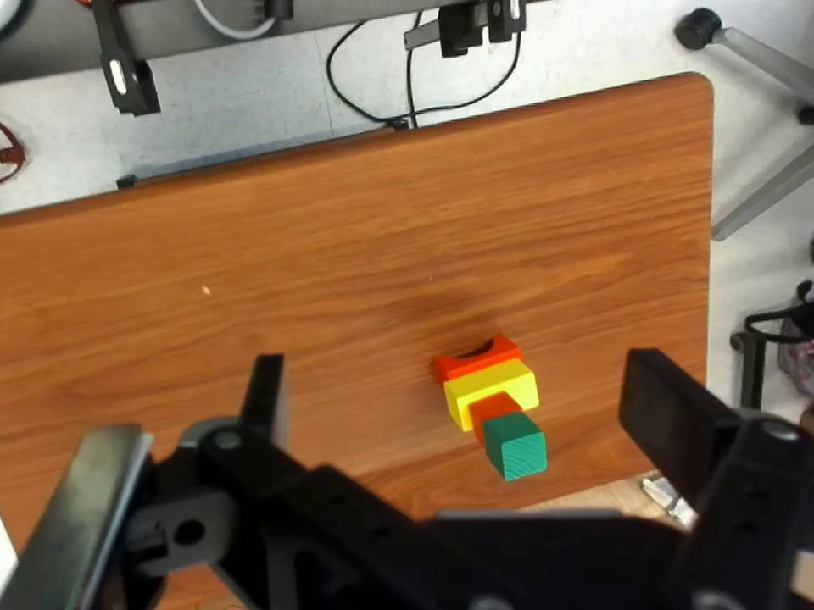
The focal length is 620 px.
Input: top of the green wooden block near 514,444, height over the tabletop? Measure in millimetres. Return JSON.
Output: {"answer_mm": 119}
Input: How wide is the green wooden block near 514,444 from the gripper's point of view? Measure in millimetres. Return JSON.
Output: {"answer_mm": 39}
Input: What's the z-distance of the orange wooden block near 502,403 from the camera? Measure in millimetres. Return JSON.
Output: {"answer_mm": 455}
